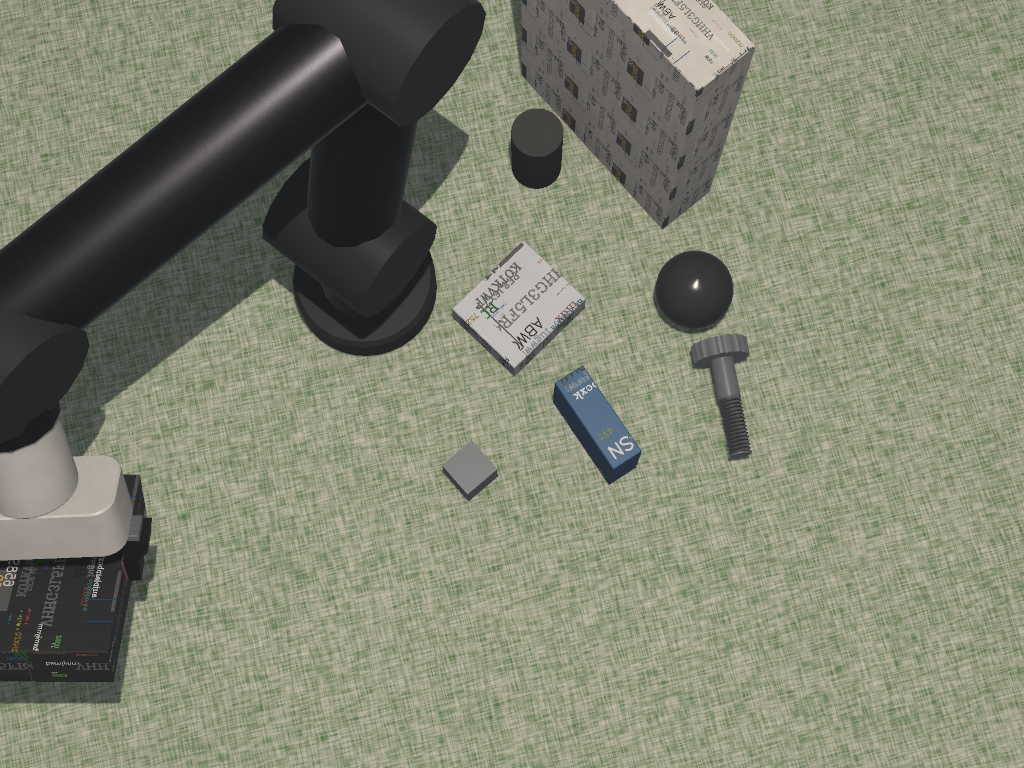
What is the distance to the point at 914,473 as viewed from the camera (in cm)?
133.2

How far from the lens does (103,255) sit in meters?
0.98

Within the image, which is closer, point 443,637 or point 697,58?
point 697,58

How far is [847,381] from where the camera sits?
4.438 ft

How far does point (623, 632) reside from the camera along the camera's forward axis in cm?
130.0

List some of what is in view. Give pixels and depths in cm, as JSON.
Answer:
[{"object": "block", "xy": [470, 470], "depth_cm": 130.1}]

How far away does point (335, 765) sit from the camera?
1.27 m

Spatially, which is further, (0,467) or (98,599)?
(98,599)

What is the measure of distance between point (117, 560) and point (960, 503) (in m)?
0.69

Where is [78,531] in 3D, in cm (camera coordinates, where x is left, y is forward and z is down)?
(30.7, 110.9, 10.4)

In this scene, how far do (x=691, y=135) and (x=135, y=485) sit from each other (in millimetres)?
511

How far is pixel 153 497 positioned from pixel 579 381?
37.6 cm

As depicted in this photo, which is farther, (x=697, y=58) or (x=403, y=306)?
(x=403, y=306)

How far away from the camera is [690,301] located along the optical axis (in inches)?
51.52

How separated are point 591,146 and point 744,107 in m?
0.15

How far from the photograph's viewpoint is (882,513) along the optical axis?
4.343ft

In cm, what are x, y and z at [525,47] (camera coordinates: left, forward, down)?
(-1.2, 136.3, -29.3)

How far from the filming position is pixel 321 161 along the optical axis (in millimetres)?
1111
